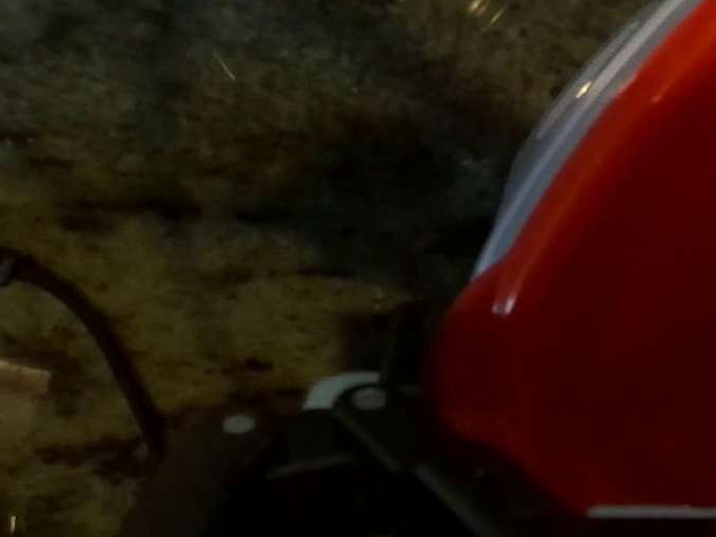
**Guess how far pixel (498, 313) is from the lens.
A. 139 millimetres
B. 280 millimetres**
A

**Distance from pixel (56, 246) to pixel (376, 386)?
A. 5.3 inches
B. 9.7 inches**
A

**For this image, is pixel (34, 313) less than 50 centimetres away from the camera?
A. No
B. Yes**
B

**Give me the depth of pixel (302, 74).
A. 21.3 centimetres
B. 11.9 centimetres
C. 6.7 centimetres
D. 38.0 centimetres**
A

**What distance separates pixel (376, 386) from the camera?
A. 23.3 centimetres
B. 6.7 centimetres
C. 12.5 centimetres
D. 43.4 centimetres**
C

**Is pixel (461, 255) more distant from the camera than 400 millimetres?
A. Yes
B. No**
B

